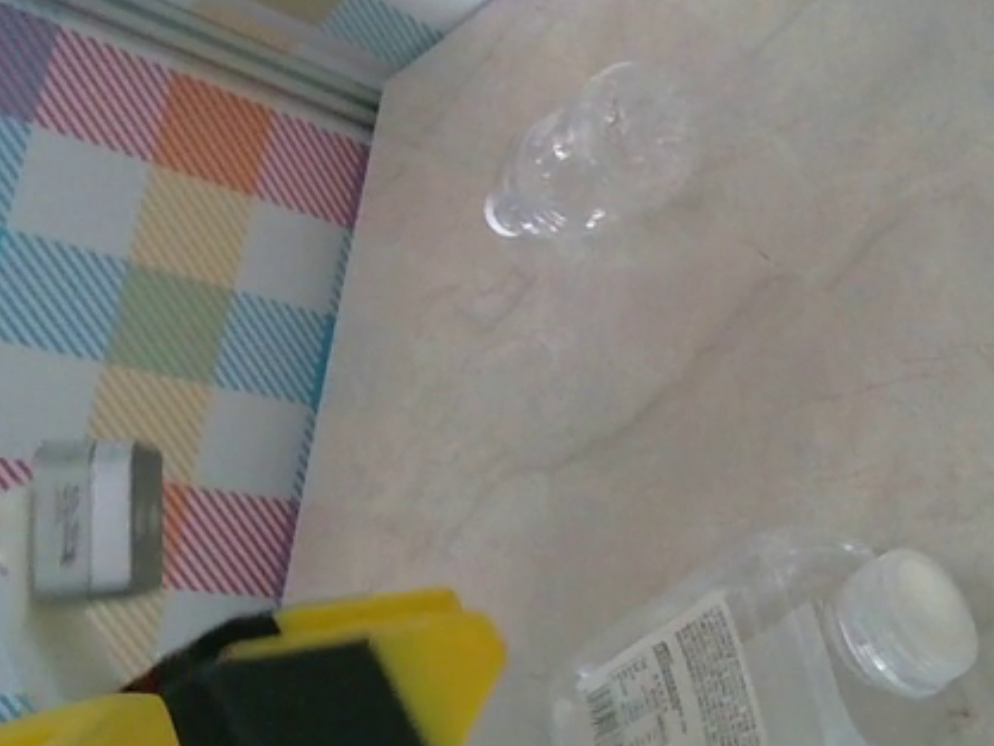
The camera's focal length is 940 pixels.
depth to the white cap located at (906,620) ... 267 millimeters
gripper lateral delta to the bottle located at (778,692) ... 43 millimeters right
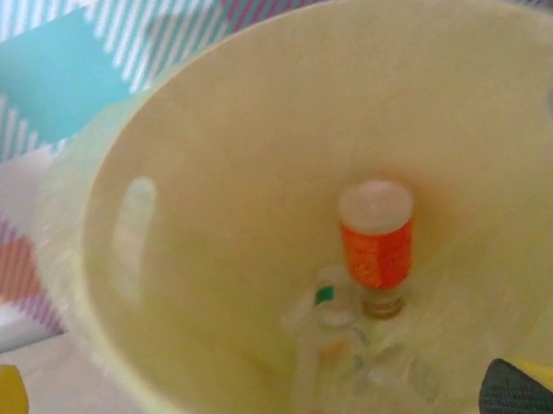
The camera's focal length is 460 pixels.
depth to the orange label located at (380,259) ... 356 millimeters
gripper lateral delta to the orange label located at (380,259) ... 102 millimeters right
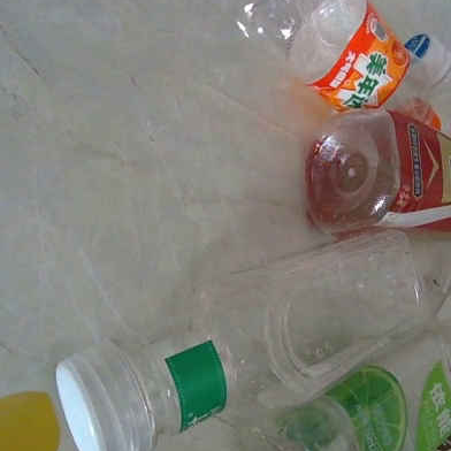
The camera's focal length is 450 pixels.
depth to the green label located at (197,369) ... 155 millimeters
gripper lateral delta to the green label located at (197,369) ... 29 millimeters left
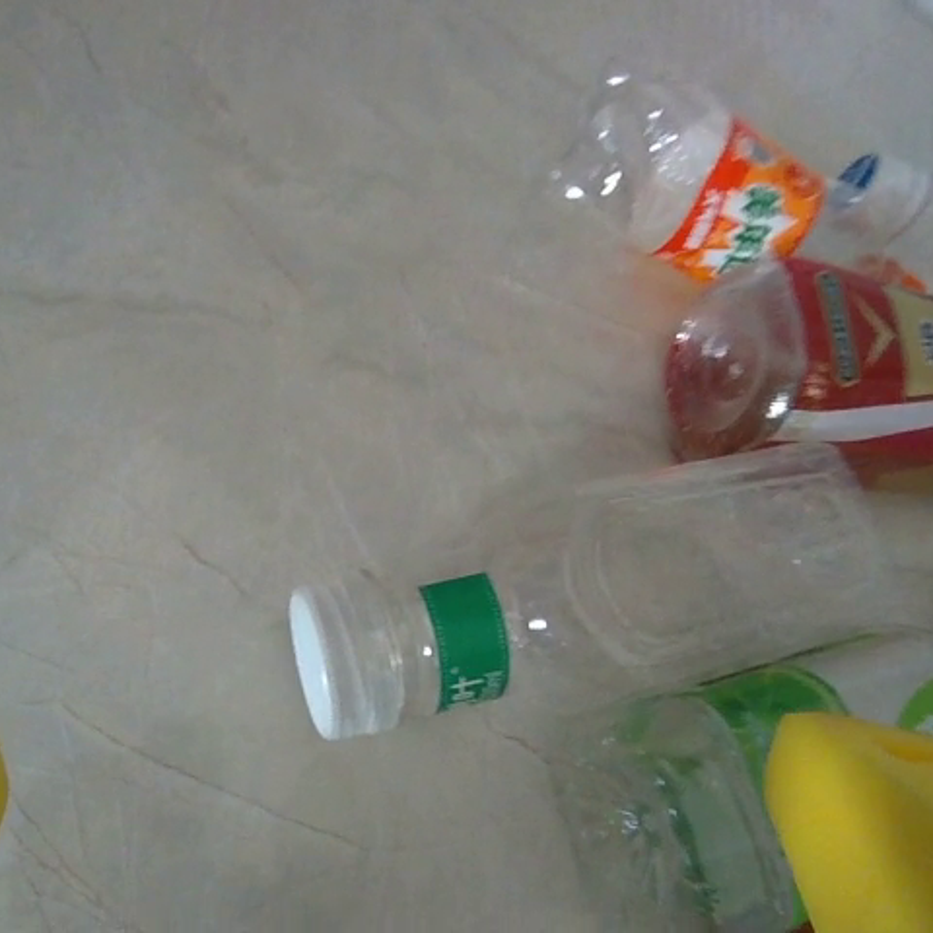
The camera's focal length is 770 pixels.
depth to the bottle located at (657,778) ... 186 millimeters
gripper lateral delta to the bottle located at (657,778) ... 68 millimeters right
